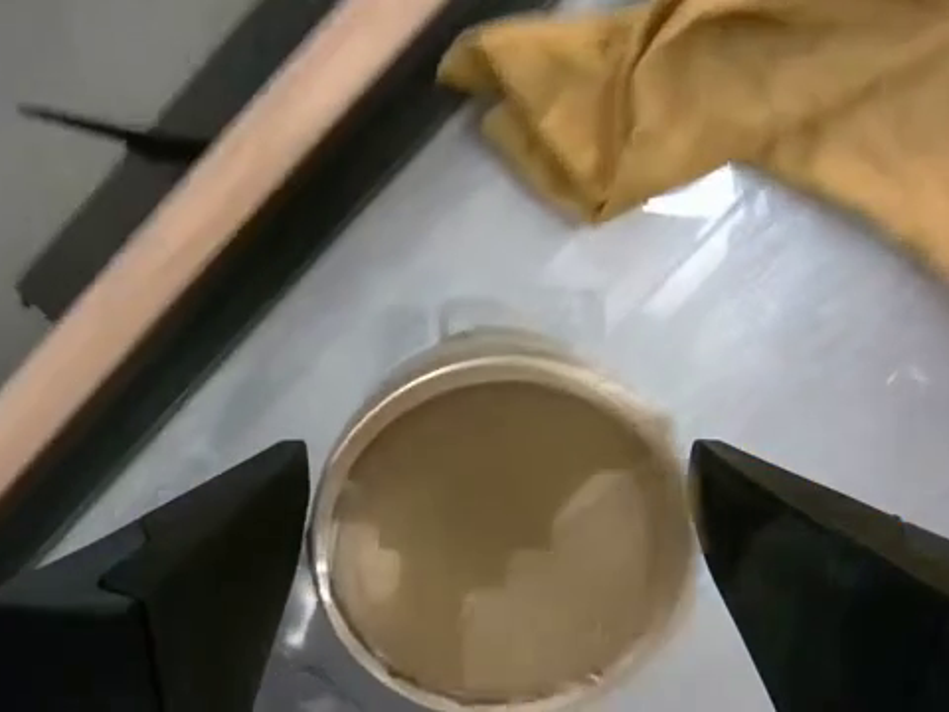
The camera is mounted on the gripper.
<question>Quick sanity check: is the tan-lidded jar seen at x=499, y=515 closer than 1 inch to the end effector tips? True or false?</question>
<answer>True</answer>
